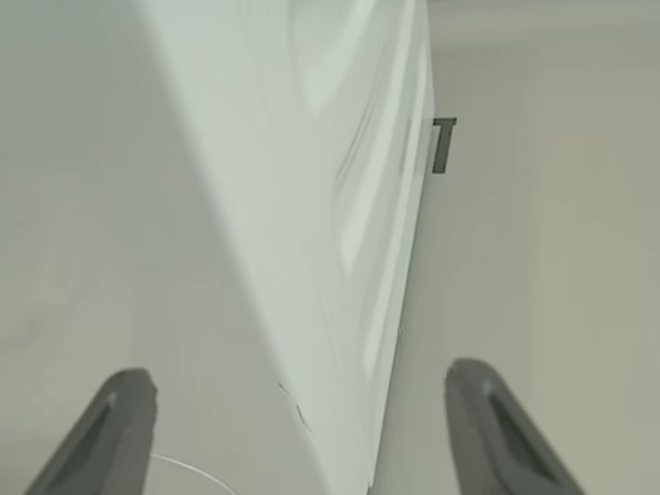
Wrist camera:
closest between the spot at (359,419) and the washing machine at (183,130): The washing machine at (183,130)
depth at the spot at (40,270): 256 mm
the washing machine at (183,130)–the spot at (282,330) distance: 101 mm
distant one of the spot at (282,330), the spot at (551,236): The spot at (551,236)
